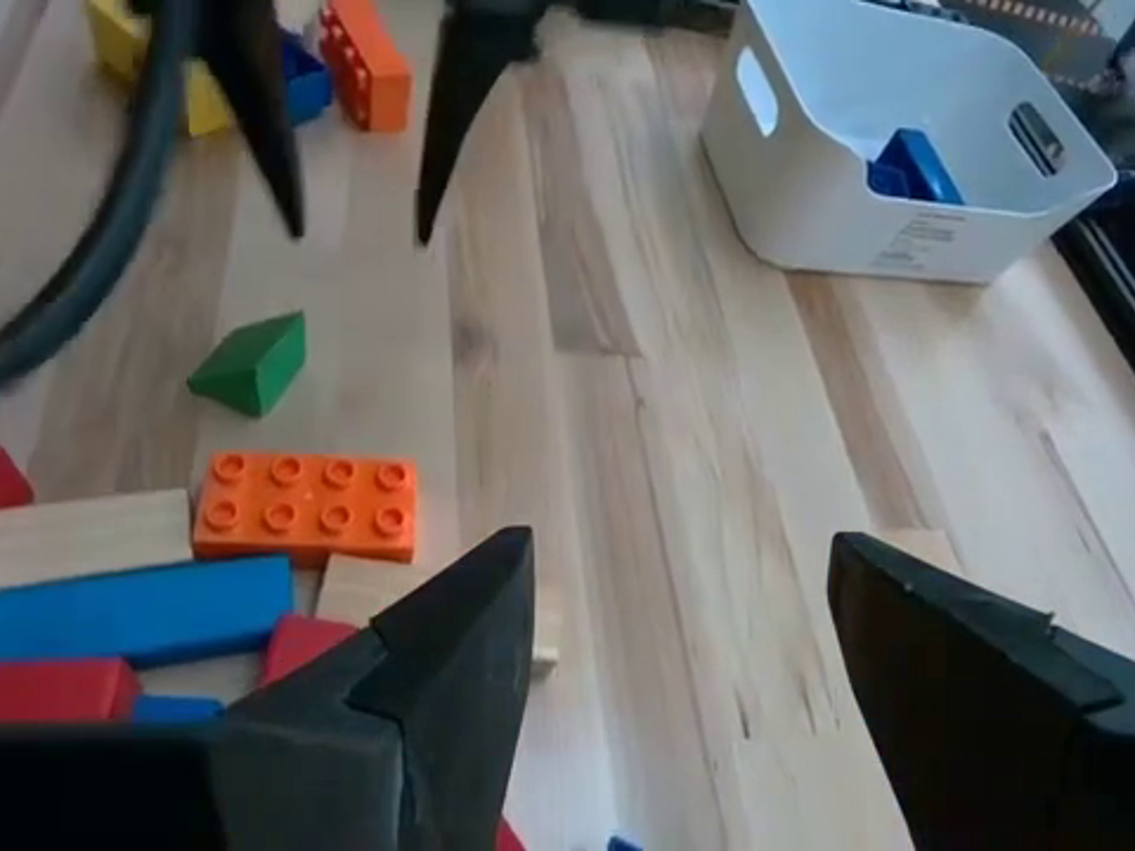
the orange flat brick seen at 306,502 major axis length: 6 centimeters.
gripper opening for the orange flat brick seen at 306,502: 4 centimeters.
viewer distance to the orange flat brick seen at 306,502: 24 centimeters.
